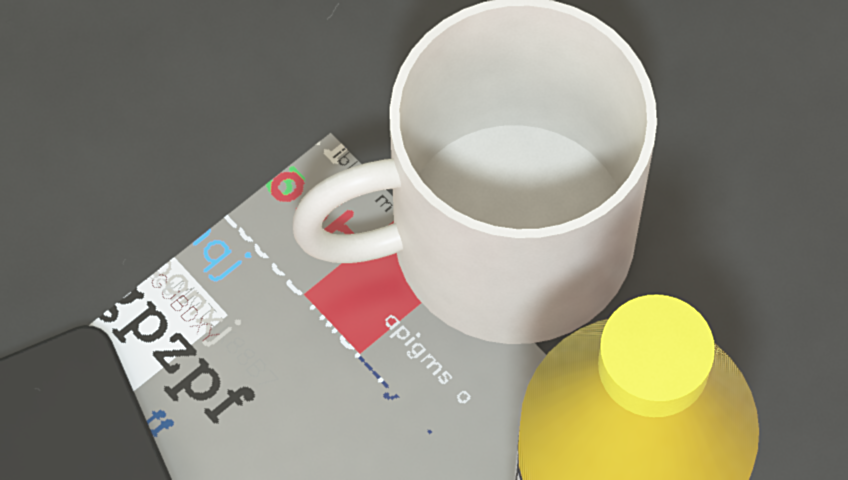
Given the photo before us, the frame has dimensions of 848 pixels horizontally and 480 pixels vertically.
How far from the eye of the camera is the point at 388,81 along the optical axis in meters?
0.947

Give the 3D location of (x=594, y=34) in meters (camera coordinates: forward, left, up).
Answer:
(0.850, -0.057, 0.069)

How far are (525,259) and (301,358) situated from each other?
11.0 cm

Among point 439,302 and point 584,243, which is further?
point 439,302

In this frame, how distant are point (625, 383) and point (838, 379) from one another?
0.248 metres

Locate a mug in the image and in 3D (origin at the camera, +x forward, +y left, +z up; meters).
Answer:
(506, 158), at (0.929, -0.030, 0.030)

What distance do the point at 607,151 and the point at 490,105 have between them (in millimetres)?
45

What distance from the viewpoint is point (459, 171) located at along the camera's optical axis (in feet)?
3.042

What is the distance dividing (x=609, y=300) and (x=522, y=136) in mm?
71

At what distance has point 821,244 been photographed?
36.24 inches

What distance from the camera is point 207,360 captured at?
90.3 centimetres

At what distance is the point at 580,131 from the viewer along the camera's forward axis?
3.022 ft

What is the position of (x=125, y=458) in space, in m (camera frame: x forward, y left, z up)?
(0.881, 0.103, -0.076)

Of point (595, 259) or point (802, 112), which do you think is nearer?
point (595, 259)

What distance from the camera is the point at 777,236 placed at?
92.2cm

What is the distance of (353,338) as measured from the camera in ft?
2.974

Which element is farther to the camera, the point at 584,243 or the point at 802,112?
the point at 802,112

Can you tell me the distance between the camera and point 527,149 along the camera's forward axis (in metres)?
0.931
